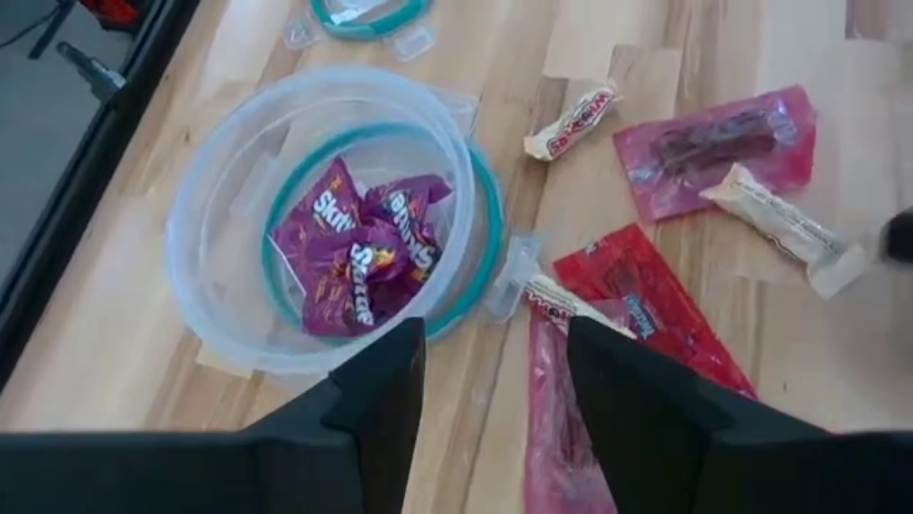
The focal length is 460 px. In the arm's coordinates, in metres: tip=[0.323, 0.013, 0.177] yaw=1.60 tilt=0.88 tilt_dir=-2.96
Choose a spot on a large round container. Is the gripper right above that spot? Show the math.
Large round container: at (324, 102)
Going straight down, the gripper lands at: (536, 442)
Error right in the picture ≈ -0.103 m
Error up in the picture ≈ 0.175 m
Picture right, in the arm's axes = (cos(yaw), sin(yaw)) = (cos(1.60), sin(1.60)) = (-0.029, 1.000)
Picture up, in the arm's axes = (-sin(yaw), cos(yaw)) = (-1.000, -0.029)
Move = error right × picture right + error up × picture up = -0.103 × (-0.029, 1.000) + 0.175 × (-1.000, -0.029) = (-0.172, -0.108) m
Goal = tip + move = (0.323, 0.013) + (-0.172, -0.108) = (0.151, -0.095) m
Length of the move = √((-0.172)² + (-0.108)²) = 0.203 m
Lined up (within 0.02 m)? 0.203 ≥ 0.02, so no
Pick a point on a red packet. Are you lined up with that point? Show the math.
Red packet: at (616, 270)
Going straight down, the gripper lands at: (536, 442)
Error right in the picture ≈ 0.056 m
Error up in the picture ≈ 0.090 m
Picture right, in the arm's axes = (cos(yaw), sin(yaw)) = (cos(1.60), sin(1.60)) = (-0.029, 1.000)
Picture up, in the arm's axes = (-sin(yaw), cos(yaw)) = (-1.000, -0.029)
Move = error right × picture right + error up × picture up = 0.056 × (-0.029, 1.000) + 0.090 × (-1.000, -0.029) = (-0.092, 0.053) m
Goal = tip + move = (0.323, 0.013) + (-0.092, 0.053) = (0.231, 0.066) m
Length of the move = √((-0.092)² + 0.053²) = 0.106 m
Lined up (within 0.02 m)? 0.106 ≥ 0.02, so no
